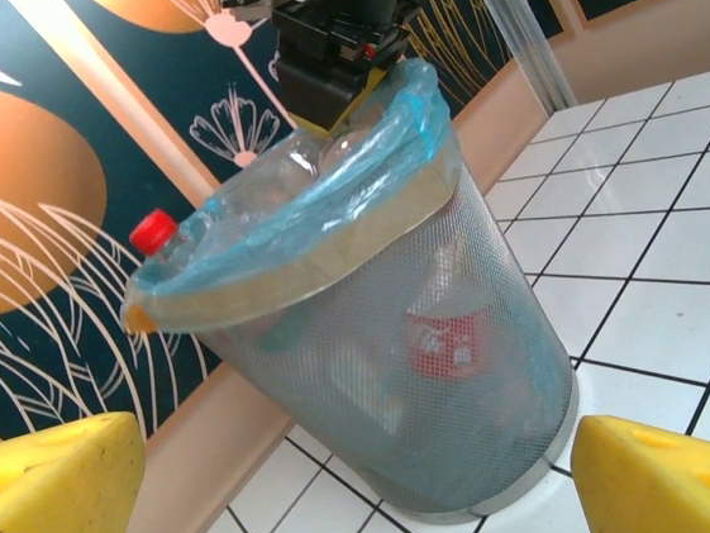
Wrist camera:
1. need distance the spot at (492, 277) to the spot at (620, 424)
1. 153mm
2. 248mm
2
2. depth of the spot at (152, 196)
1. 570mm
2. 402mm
1
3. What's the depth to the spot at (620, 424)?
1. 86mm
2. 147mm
1
